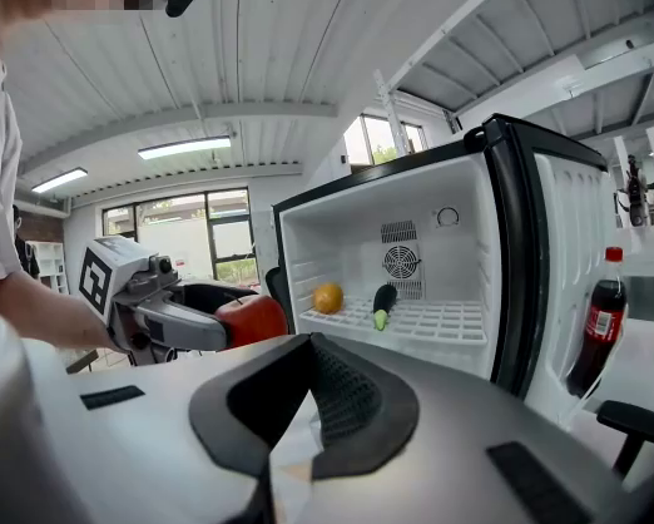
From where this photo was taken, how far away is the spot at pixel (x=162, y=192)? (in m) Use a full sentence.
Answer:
The camera is separated from the spot at pixel (x=162, y=192) by 2.80 m.
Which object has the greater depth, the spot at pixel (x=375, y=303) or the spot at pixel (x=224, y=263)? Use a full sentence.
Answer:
Between the spot at pixel (x=375, y=303) and the spot at pixel (x=224, y=263), the greater distance from the camera belongs to the spot at pixel (x=224, y=263).
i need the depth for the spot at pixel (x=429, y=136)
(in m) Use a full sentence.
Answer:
The spot at pixel (x=429, y=136) appears at a camera distance of 4.63 m.
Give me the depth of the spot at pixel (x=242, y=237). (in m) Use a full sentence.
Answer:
The spot at pixel (x=242, y=237) has a depth from the camera of 3.43 m.
